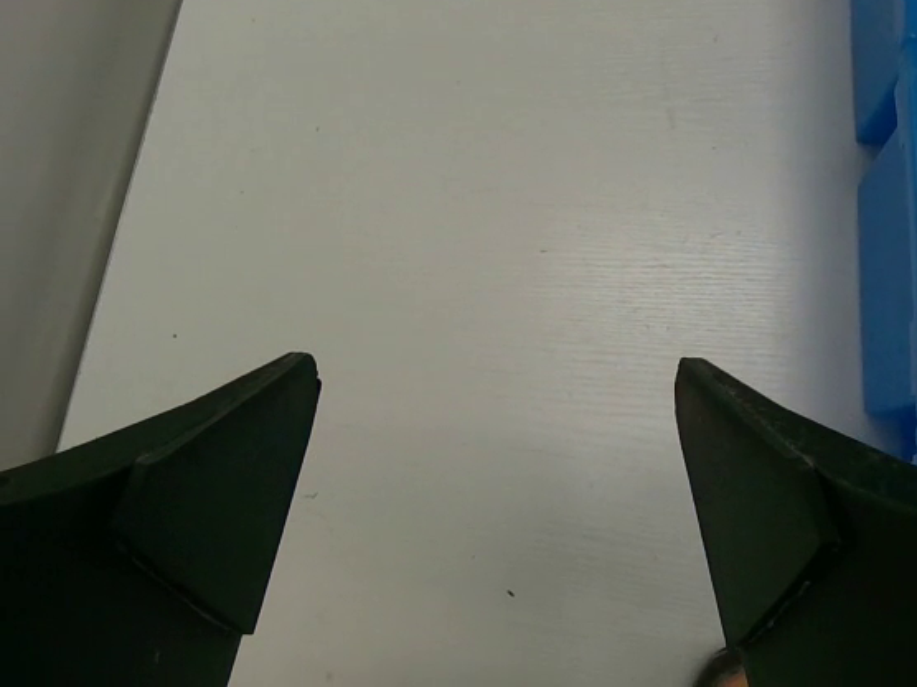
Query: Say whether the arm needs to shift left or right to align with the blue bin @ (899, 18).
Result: Right.
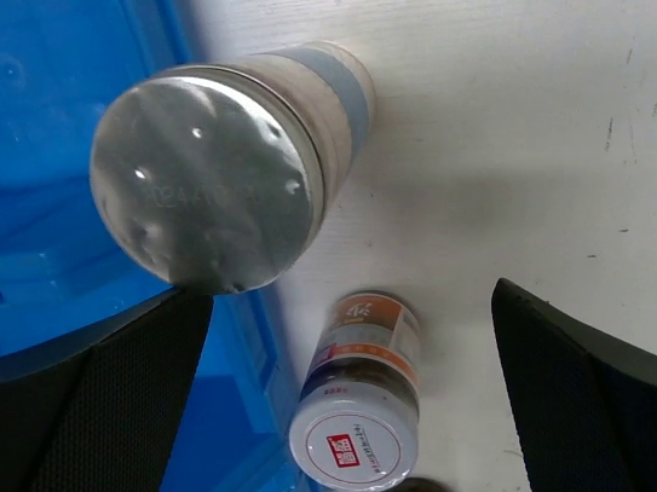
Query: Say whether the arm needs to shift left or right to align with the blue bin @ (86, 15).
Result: Left.
